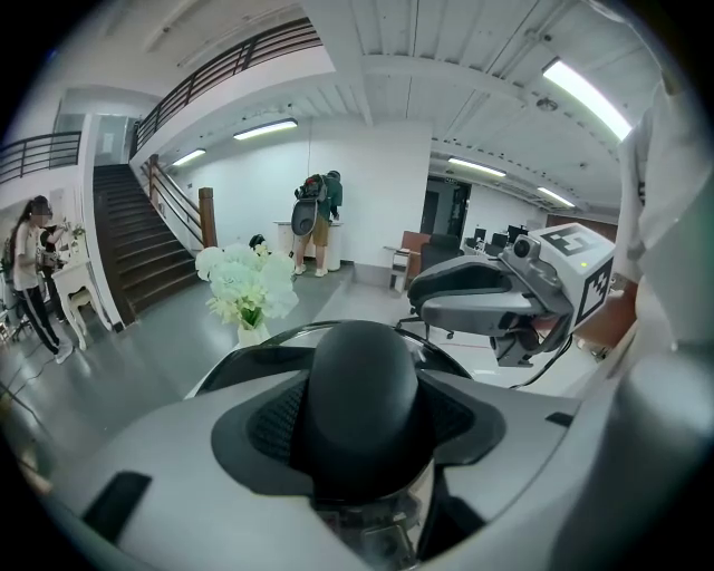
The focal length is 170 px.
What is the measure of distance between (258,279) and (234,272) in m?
0.029

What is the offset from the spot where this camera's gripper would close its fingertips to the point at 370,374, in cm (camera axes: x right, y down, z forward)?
(-0.2, -0.3, -1.8)

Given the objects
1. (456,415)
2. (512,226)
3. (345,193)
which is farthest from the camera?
(512,226)

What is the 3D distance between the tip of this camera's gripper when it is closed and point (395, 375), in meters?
0.021

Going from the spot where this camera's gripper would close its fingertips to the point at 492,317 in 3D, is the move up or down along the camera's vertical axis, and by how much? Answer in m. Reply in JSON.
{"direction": "up", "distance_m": 0.029}

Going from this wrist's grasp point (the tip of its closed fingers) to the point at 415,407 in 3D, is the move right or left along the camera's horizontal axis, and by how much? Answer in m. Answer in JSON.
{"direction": "right", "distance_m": 0.025}

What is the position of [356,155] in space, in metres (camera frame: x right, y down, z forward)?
(-0.060, -2.141, 2.325)

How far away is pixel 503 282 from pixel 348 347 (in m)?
0.163

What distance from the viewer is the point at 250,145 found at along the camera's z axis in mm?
2365

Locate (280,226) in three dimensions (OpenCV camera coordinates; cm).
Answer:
(-128.1, -97.8, 248.7)

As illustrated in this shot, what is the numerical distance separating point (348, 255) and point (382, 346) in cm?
293.5

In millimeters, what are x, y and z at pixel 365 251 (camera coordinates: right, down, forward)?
(91, -629, 2898)

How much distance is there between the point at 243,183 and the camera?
8.788 feet

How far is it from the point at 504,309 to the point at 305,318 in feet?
5.222

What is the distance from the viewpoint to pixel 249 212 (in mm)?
2895

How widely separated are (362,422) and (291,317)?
1.625 m

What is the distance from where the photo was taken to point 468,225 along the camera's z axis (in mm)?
4212

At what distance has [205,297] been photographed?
163.4cm

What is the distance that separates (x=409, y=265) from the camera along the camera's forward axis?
249.0cm

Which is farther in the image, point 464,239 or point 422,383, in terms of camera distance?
point 464,239

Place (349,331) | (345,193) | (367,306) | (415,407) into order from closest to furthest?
(415,407), (349,331), (367,306), (345,193)

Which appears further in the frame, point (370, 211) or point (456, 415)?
point (370, 211)

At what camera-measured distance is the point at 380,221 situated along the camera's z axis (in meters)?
2.672

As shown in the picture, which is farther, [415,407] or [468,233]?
[468,233]

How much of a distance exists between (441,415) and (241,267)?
0.229m

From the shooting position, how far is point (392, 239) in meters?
2.754

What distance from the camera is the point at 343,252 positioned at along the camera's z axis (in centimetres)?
296.0
